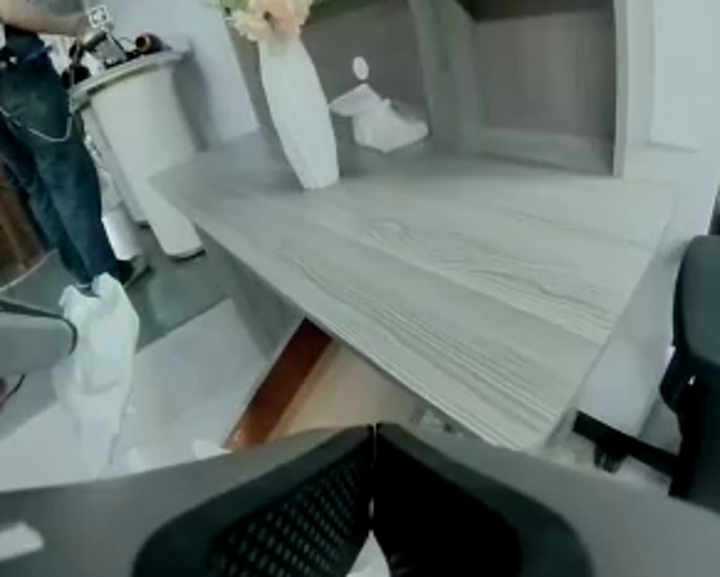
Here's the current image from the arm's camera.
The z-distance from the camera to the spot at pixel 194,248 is 154.1 centimeters.
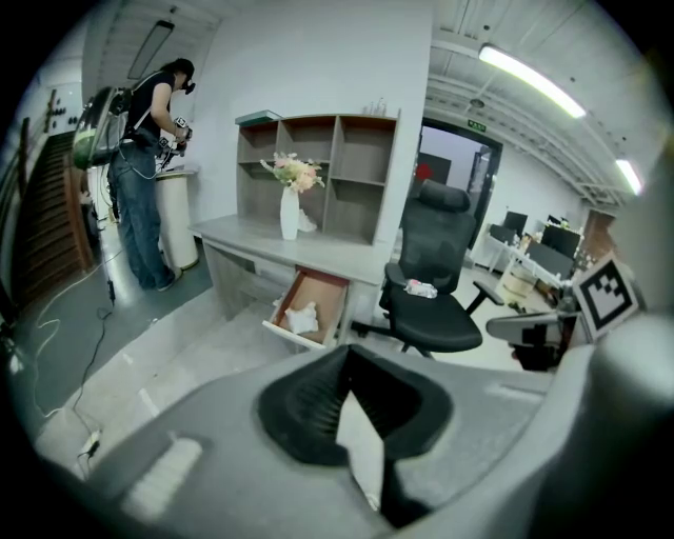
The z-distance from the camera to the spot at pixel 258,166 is 93.4 centimeters.
